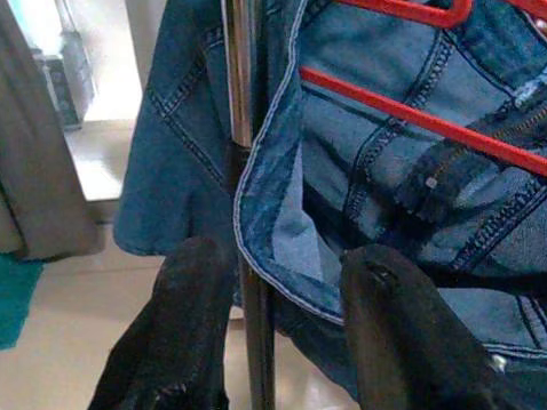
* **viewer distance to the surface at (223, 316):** 77mm
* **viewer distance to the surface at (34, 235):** 1067mm
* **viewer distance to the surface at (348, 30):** 273mm
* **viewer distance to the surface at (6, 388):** 893mm
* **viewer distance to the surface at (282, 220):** 235mm
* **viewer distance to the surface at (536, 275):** 238mm
